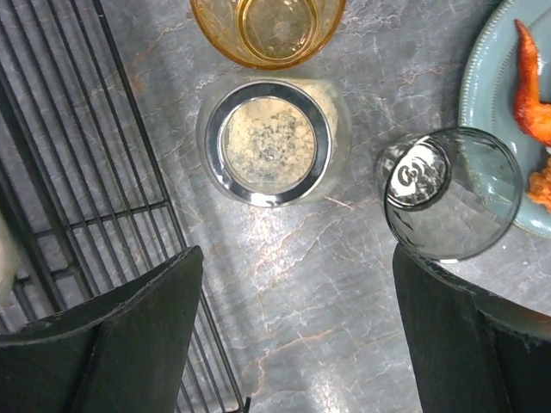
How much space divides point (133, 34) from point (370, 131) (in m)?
0.198

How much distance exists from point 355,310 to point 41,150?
0.301 metres

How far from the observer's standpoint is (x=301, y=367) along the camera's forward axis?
355 mm

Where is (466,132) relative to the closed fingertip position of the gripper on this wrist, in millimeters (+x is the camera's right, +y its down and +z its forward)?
(100, -62, 54)

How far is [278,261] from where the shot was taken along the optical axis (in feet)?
1.078

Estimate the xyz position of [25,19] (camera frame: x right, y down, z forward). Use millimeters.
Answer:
(-188, -141, 292)

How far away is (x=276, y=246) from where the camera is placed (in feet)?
1.067

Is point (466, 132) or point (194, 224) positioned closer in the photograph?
point (466, 132)

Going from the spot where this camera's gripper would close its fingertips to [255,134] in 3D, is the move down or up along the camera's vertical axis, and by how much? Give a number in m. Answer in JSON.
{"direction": "up", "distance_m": 0.058}

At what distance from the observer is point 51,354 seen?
0.196 feet

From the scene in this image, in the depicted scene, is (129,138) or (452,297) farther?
(129,138)

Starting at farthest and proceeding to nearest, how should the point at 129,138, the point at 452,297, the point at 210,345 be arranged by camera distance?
the point at 210,345 → the point at 129,138 → the point at 452,297

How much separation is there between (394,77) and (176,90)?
17.1 centimetres

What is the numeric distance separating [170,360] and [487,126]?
0.270 meters

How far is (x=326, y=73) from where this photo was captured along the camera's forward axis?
0.286 meters

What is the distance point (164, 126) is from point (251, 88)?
0.137 meters

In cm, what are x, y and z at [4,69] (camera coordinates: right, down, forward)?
(-21.0, -10.7, 30.2)

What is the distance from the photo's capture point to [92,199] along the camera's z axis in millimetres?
323

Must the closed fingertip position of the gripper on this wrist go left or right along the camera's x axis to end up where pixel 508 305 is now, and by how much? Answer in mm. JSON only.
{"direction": "right", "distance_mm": 48}

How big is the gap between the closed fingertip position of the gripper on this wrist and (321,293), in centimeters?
19.7

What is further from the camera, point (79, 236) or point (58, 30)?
point (79, 236)

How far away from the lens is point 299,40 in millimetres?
279

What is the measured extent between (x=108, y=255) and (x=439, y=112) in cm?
30.6

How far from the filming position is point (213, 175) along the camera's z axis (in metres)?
0.207

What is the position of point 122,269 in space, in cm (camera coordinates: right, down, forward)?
(-13.5, 5.6, 34.0)

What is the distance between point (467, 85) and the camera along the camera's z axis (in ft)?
0.853

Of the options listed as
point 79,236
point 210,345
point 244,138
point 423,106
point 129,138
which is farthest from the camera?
point 210,345
